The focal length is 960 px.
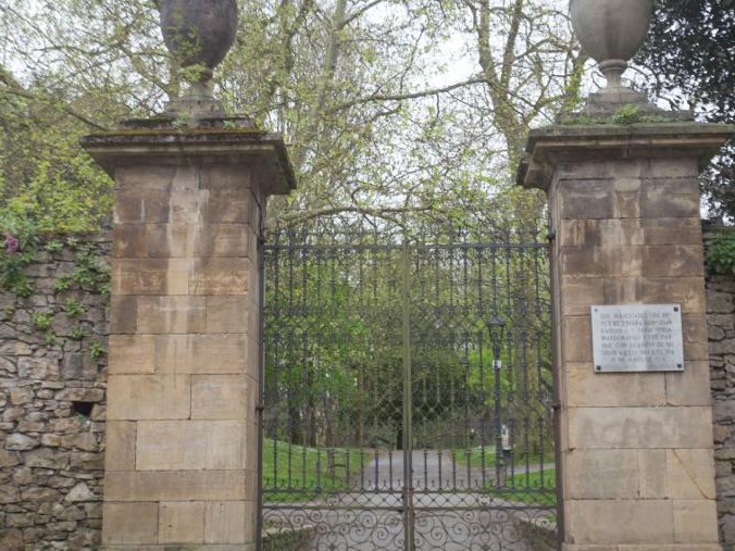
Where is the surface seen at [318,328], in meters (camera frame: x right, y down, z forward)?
(-0.38, 0.41, 7.48)

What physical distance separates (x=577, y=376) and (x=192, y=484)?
285 cm

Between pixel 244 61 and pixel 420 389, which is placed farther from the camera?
pixel 244 61

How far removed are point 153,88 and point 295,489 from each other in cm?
705

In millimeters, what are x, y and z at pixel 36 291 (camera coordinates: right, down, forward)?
(-2537, 125, 7410)

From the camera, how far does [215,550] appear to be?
6745 mm

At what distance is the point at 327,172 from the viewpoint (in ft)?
43.7

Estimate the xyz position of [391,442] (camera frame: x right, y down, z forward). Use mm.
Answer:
(192, 1300, 7445)

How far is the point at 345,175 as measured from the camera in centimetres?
1321

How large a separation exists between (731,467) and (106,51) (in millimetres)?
8623

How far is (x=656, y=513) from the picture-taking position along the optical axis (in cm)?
667

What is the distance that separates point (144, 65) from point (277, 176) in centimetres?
558

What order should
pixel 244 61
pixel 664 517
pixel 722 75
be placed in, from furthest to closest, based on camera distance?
1. pixel 244 61
2. pixel 722 75
3. pixel 664 517

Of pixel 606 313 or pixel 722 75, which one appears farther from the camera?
pixel 722 75

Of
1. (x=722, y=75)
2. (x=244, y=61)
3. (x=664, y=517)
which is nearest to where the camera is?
(x=664, y=517)

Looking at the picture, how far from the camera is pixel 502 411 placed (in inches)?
291

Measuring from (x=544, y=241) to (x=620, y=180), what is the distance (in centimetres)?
85

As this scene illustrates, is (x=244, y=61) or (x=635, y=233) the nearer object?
(x=635, y=233)

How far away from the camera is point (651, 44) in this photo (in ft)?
33.7

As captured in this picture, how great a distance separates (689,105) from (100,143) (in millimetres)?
6348

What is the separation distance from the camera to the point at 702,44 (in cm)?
1001

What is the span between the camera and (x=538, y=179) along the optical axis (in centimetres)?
774

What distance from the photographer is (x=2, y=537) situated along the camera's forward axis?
7.14m
